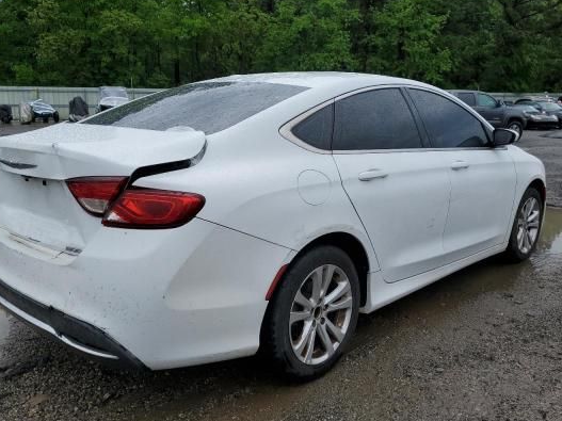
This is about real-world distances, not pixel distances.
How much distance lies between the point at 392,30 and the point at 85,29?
69.2 feet

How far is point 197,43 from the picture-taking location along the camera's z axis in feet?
132

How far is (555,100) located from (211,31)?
21776 millimetres

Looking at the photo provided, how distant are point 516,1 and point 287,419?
1869 inches

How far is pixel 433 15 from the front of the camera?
4082 centimetres

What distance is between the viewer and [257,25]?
3858cm

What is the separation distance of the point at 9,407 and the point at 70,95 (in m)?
32.6

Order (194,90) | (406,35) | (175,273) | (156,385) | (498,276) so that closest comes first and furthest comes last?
(175,273) → (156,385) → (194,90) → (498,276) → (406,35)

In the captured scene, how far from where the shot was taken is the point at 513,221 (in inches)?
186

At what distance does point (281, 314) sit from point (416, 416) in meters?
0.80

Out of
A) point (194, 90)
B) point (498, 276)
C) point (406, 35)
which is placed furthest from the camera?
point (406, 35)

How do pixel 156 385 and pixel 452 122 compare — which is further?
pixel 452 122

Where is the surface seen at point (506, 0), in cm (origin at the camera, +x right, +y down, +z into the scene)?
(1681, -1571, 4233)

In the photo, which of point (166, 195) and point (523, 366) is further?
point (523, 366)

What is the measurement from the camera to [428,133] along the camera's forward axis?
3.78m

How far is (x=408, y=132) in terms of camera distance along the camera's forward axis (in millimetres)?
3624

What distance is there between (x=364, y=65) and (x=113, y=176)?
136 ft

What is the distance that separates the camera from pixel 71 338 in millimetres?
2396

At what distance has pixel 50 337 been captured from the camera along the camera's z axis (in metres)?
2.50

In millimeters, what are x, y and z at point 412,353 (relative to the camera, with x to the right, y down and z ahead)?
(768, 837, 3326)

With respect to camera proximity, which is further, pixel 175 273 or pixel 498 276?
pixel 498 276

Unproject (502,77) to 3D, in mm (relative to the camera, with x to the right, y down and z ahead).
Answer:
(17494, -10520, 44716)

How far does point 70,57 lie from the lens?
3646 cm
